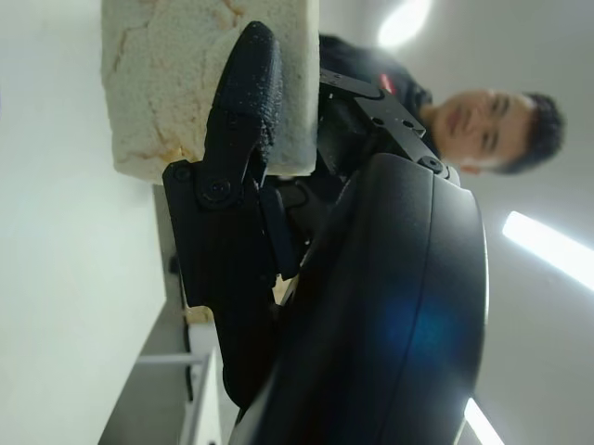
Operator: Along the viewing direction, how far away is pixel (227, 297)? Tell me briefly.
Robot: 74mm or so.
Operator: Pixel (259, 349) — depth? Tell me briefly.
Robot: Somewhere near 72mm.
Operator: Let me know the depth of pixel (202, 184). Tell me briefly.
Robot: The camera is 76mm from pixel (202, 184).
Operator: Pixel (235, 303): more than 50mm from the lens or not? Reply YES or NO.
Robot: YES.
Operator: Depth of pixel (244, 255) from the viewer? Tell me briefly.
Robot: It's 76mm away.
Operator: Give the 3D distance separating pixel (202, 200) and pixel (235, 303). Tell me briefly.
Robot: It's about 29mm.
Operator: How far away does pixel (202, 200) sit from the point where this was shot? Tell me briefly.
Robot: It's about 76mm away.
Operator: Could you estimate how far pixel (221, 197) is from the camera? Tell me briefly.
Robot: Approximately 76mm.
